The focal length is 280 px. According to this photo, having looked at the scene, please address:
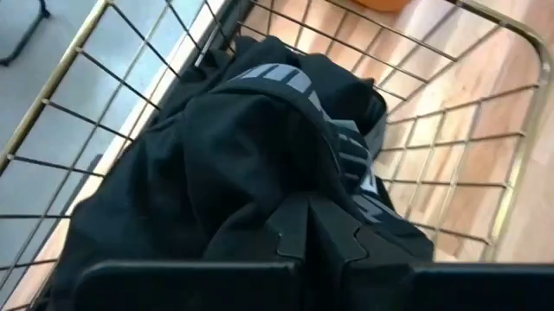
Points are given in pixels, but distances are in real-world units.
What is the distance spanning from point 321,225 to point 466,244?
23.5 centimetres

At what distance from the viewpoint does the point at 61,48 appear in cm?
108.7

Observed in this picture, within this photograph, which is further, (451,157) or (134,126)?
(451,157)

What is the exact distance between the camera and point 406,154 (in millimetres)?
253

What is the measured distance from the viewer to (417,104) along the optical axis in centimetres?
26.0

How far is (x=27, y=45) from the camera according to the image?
3.551ft

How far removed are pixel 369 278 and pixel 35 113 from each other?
17.3 centimetres

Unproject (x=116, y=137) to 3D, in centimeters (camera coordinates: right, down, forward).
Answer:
(-13.0, -1.7, 22.3)

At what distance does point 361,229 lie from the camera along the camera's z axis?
0.073 metres

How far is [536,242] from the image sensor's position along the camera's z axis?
0.250m

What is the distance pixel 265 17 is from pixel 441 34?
0.173 metres

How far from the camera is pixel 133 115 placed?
230mm

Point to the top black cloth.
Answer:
[259,148]

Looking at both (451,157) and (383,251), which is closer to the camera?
(383,251)

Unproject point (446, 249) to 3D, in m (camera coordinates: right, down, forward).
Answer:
(0.146, 0.080, 0.243)

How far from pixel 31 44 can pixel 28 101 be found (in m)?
0.233

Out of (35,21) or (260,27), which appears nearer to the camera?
(260,27)

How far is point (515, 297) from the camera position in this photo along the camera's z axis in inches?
1.40
